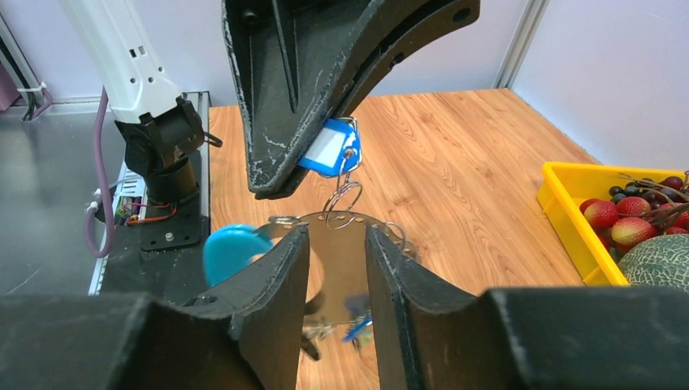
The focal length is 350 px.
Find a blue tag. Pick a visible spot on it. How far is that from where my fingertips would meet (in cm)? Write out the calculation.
Where the fingertips would meet: at (327, 235), depth ~ 14.9 cm
Blue tag: at (329, 150), depth ~ 13.6 cm
Forward = object depth - fingertip depth = 13.6 - 14.9 = -1.3 cm
Right of the fingertips ~ 0.1 cm
Down from the fingertips ~ -3.4 cm
Total distance = sqrt(forward**2 + right**2 + down**2) = sqrt((-1.3)**2 + 0.1**2 + (-3.4)**2) = 3.6 cm
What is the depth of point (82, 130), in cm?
60.1
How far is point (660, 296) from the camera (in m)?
0.034
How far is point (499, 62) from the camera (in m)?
0.865
